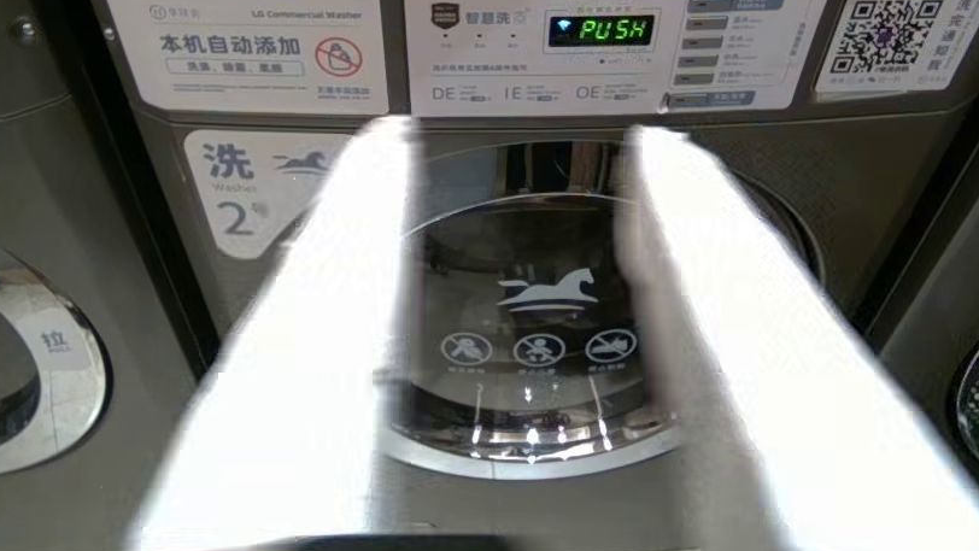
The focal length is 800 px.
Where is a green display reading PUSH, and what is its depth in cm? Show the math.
Pixel: (580, 30)
Edge pixels: (548, 32), (651, 30)
Apparent size = √((651 - 548)² + (32 - 30)²) = 103 px
True size ≈ 6.9 cm
Distance = focal length · true size / apparent size = 800 · 6.9 / 103 = 53.6 cm
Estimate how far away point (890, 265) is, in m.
0.775
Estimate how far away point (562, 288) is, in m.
0.761
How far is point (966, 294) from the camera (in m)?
0.742
